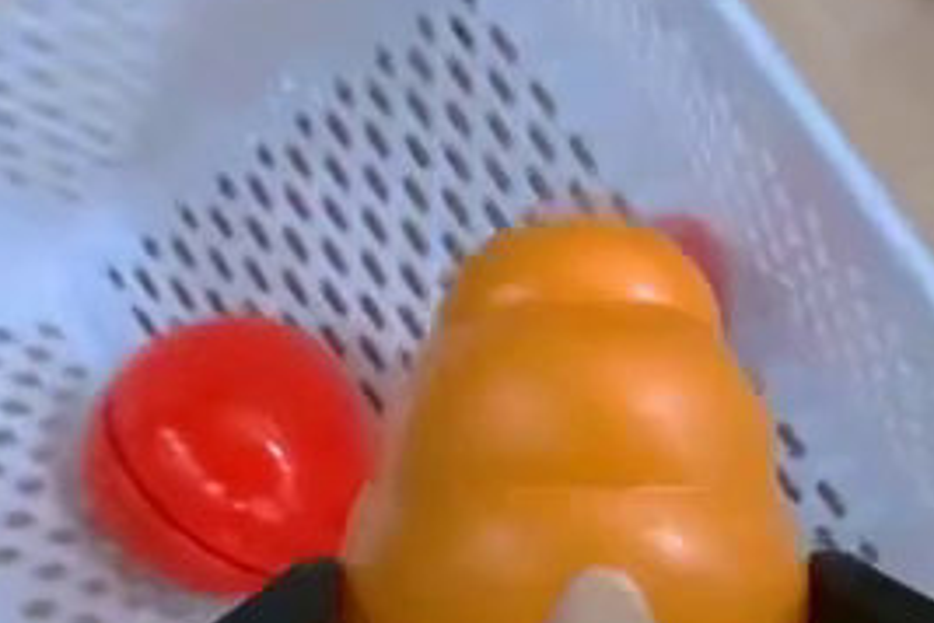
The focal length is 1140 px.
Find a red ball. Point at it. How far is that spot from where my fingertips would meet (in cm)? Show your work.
Where the fingertips would meet: pixel (593, 603), depth ≈ 10.9 cm
Red ball: pixel (229, 432), depth ≈ 19.4 cm
Forward = object depth − fingertip depth = 19.4 − 10.9 = 8.5 cm
Right of the fingertips ≈ -5.4 cm
Down from the fingertips ≈ -1.5 cm
Straight-line distance = √(forward² + right² + down²) = √(8.5² + (-5.4)² + (-1.5)²) = 10.2 cm
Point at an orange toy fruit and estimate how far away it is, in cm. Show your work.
Pixel: (578, 568)
Edge pixels: (351, 582), (802, 582)
Size in the image = 802 − 351 = 451 px
True size ≈ 3.9 cm
Depth = focal length × true size / size in the image = 1140 × 3.9 / 451 = 9.9 cm
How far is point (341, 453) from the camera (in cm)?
19.7
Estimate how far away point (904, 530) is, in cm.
22.2
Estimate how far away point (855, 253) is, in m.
0.160
